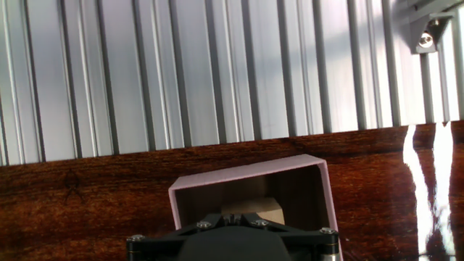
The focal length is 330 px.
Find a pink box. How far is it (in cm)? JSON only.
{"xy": [288, 178], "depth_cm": 37.3}
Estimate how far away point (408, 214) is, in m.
0.383
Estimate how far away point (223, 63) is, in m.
0.372
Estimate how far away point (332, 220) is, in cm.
30.7
